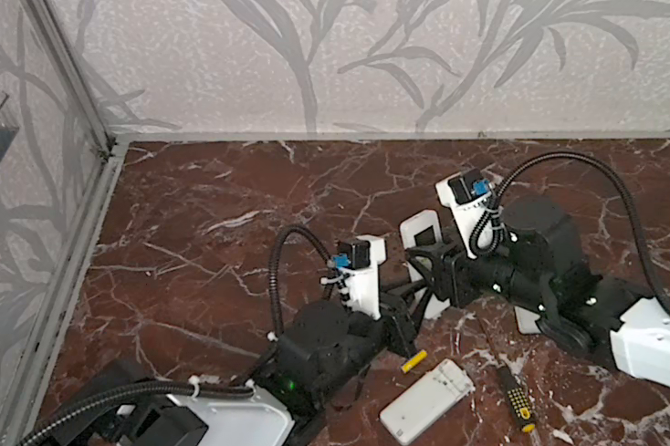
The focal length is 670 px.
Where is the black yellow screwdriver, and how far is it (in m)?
(521, 405), 0.897 m
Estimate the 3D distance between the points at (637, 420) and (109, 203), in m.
0.907
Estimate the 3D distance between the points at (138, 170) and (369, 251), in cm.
63.8
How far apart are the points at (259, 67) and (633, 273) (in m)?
0.714
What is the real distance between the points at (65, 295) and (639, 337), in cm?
87.7
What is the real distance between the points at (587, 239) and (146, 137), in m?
0.831
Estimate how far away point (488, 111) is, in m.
1.254
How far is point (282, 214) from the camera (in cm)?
114.4
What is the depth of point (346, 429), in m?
0.901
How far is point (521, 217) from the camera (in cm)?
65.6
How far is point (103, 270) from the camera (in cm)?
106.8
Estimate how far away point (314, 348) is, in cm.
66.3
